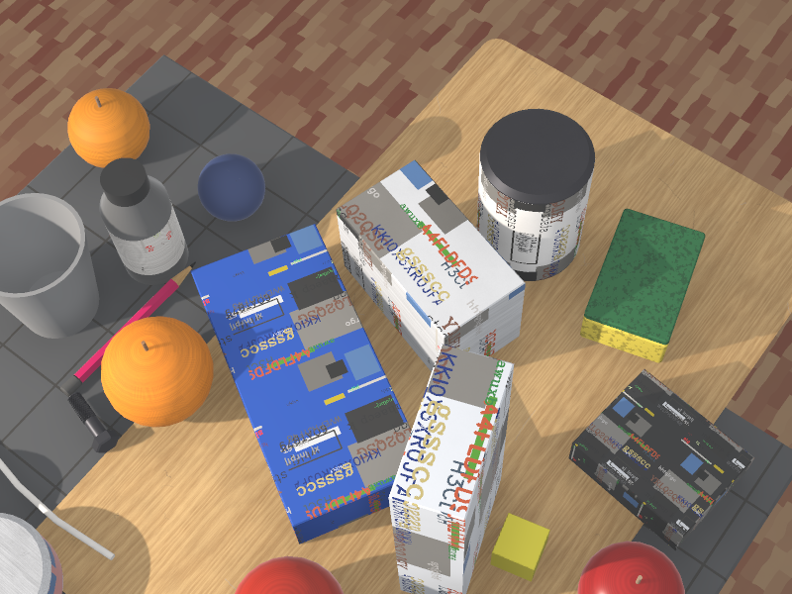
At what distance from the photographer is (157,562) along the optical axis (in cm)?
78.5

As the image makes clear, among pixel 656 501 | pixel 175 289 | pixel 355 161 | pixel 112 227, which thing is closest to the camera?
pixel 656 501

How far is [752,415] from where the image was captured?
1645 mm

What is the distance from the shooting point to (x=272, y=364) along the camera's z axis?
80.4cm

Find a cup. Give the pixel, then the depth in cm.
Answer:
[41,259], 87.1 cm

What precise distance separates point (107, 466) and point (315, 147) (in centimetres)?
111.4

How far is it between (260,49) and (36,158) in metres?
0.39

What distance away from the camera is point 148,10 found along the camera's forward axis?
2014mm

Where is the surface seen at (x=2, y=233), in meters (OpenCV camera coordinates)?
(-0.267, -0.043, 0.833)

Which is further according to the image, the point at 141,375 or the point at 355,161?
the point at 355,161

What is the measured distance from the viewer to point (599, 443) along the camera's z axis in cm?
78.0

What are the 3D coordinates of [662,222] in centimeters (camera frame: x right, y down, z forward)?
(18.4, -5.2, 84.8)

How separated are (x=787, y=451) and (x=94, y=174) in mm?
536

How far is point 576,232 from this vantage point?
2.736 feet

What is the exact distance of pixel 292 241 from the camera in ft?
2.78

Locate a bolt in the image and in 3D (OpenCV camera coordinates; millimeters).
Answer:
[93,425], at (-201, 85, 817)

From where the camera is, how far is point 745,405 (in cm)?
165.2

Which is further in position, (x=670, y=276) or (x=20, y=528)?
(x=670, y=276)

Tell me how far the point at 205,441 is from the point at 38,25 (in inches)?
54.36
